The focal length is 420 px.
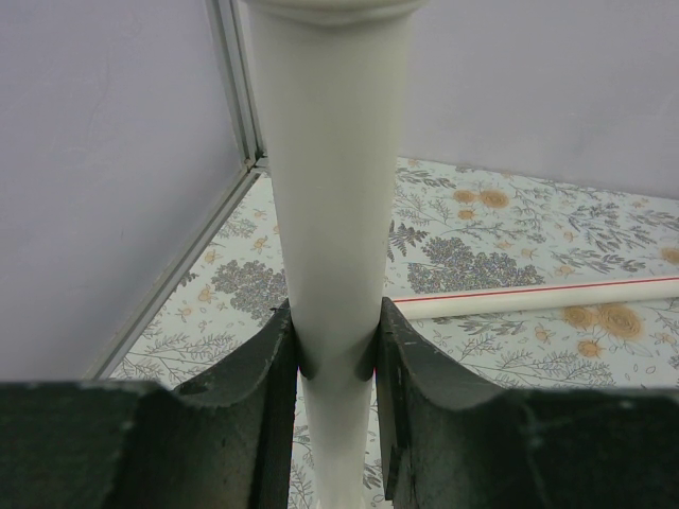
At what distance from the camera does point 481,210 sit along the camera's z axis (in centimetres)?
55.7

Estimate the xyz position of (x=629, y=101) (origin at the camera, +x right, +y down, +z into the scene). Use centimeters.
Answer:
(34.9, -19.0, 50.6)

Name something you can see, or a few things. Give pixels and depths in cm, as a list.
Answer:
- white pipe (328,190): 7.8 cm

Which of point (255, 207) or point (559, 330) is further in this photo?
point (255, 207)

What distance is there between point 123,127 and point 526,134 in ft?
1.66

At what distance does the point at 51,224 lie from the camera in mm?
380

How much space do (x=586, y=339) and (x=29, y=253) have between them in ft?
1.75

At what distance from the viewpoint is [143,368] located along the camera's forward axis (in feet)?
1.32

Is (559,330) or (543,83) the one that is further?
(543,83)

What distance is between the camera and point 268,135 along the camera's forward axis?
76mm

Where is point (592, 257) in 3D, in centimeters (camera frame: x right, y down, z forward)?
(29.5, 0.2, 49.3)

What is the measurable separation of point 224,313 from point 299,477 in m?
0.19

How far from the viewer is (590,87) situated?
19.99 inches

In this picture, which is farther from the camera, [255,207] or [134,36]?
[255,207]

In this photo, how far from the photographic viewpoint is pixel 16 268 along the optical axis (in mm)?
355

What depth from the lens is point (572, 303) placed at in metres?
0.43

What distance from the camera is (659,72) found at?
477 millimetres

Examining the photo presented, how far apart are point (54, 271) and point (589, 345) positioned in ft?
1.73
